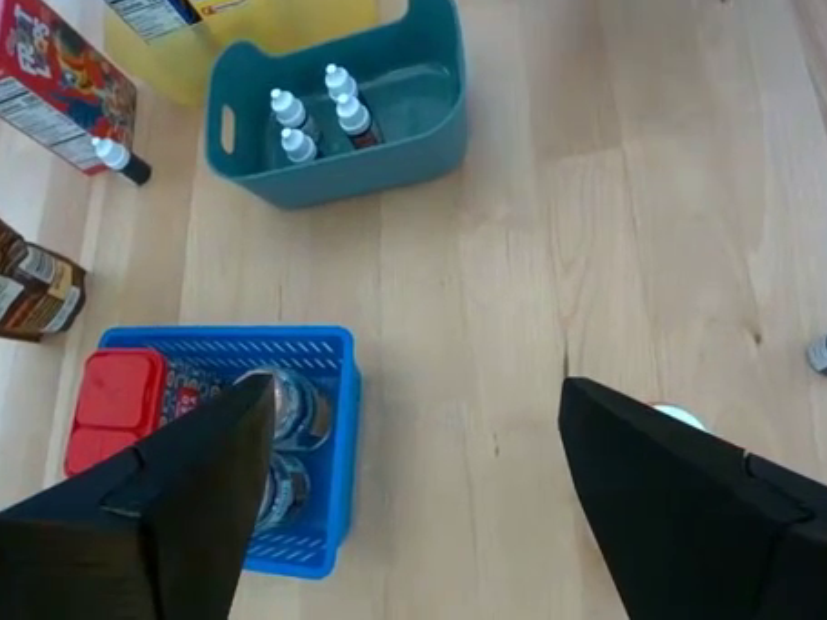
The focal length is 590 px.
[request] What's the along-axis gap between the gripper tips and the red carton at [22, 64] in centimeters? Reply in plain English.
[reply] Around 29.2 centimetres to go.
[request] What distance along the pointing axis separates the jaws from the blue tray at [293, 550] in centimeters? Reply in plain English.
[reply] 12.5 centimetres along the approach axis.
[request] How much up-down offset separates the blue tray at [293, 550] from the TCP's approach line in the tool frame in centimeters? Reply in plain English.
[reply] Roughly 15.3 centimetres down.
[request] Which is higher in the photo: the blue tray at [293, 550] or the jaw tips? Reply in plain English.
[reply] In the photo, the jaw tips appear higher than the blue tray at [293, 550].
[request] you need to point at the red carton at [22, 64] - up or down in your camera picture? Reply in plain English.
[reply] It has to go up to point at the red carton at [22, 64].
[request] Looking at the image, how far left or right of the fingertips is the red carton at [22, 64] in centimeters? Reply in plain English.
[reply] It's 22.2 centimetres left.
